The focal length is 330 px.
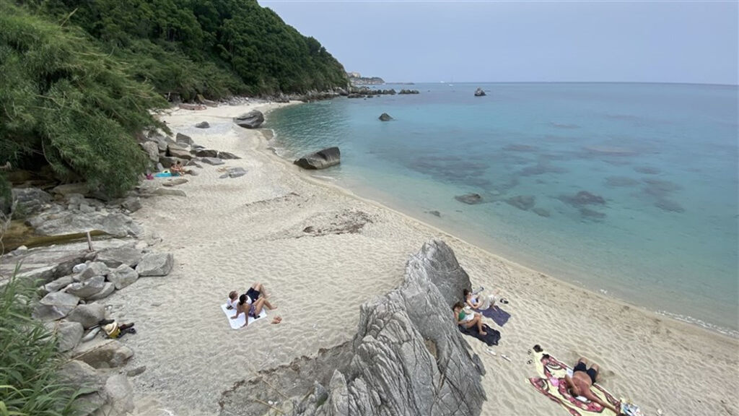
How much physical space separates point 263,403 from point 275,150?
81.4 ft

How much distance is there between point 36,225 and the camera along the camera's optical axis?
31.7 ft

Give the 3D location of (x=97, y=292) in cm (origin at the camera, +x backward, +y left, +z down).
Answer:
(-776, 631, 197)

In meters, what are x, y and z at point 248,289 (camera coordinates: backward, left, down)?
(-8.52, 3.08, 2.08)

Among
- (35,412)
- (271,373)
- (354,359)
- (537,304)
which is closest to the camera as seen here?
(35,412)

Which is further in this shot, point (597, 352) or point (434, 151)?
point (434, 151)

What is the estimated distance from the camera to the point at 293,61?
79000 mm

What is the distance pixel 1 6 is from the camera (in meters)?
12.0

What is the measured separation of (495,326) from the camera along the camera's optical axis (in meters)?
8.32

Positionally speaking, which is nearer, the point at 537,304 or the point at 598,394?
the point at 598,394

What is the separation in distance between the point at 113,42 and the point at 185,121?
22.3 meters

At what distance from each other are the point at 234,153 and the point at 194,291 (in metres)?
18.1

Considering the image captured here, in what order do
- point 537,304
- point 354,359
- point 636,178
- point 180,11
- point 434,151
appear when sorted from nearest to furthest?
point 354,359 < point 537,304 < point 636,178 < point 434,151 < point 180,11

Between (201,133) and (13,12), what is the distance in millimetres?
17789

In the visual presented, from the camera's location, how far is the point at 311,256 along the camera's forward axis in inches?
419

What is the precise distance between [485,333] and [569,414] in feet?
6.90

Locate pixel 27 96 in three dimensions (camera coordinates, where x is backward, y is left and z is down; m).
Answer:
(-9.99, 10.22, -3.33)

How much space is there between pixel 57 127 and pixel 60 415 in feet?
34.4

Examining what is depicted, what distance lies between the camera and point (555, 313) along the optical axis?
9.56 metres

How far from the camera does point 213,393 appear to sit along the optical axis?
5809mm

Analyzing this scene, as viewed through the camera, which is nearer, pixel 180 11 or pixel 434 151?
pixel 434 151

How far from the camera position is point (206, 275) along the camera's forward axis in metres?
9.45

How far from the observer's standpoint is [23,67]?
1048 cm
